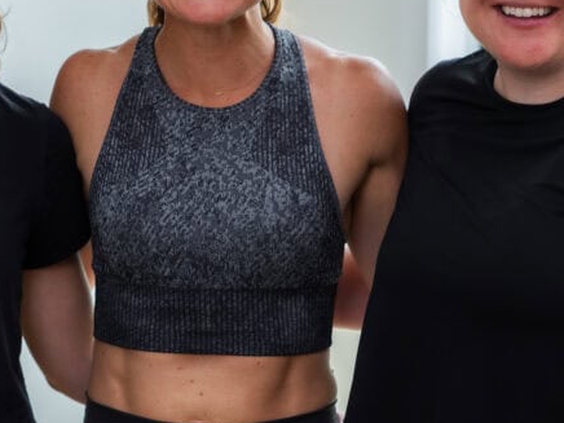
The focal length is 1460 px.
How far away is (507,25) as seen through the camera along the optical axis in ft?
5.09

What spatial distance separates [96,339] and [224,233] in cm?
25

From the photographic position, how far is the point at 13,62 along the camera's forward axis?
103 inches

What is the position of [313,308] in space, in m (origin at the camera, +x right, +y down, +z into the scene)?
(0.04, 0.12, 1.84)

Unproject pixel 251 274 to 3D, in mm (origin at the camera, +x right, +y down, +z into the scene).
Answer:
(-37, 77, 1780)

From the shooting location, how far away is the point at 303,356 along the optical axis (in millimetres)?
1838

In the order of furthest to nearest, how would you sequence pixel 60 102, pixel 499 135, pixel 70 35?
pixel 70 35 > pixel 60 102 > pixel 499 135

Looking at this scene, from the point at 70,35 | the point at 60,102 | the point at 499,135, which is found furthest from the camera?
the point at 70,35

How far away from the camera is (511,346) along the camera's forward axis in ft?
5.05

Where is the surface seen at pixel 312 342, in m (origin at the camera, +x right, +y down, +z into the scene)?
(0.04, 0.16, 1.84)

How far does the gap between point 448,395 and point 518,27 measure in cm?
40

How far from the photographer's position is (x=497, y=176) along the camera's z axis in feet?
5.20

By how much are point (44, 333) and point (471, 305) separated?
1.98ft

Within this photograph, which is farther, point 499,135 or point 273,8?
point 273,8

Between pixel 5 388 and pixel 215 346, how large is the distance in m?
0.28

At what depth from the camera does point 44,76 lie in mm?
2688

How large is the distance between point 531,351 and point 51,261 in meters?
0.60

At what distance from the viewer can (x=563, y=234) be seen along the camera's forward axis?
1512 mm

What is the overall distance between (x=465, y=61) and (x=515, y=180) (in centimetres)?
28

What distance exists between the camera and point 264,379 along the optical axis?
5.93 ft

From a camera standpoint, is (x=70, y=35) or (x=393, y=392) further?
(x=70, y=35)

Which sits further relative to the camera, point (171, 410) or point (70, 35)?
point (70, 35)

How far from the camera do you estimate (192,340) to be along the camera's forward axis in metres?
1.79
